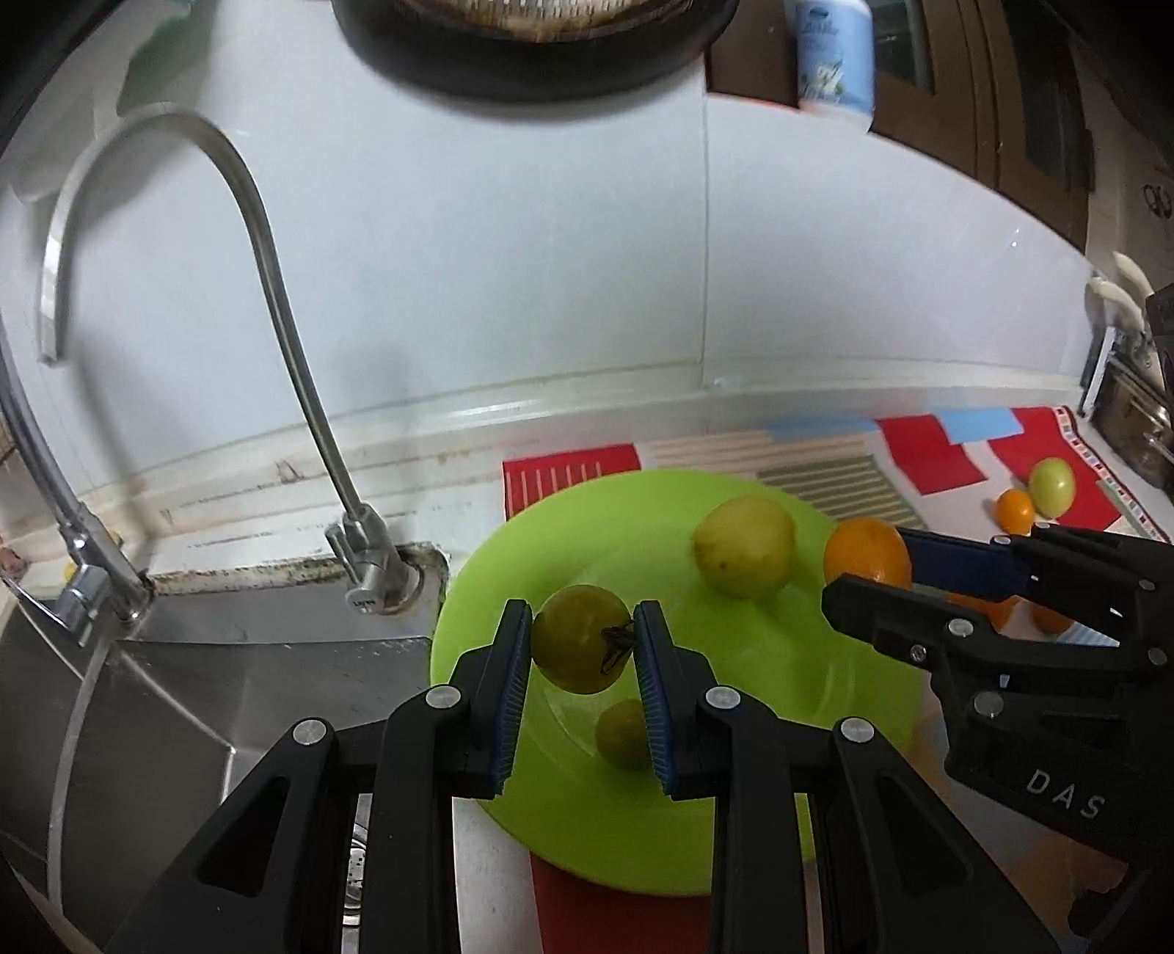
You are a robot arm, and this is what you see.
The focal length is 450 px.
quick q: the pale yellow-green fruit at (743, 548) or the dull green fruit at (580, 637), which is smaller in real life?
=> The dull green fruit.
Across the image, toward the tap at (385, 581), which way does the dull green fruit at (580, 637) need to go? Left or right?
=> Left.
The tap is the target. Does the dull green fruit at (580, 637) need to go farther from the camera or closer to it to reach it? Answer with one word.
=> Farther.
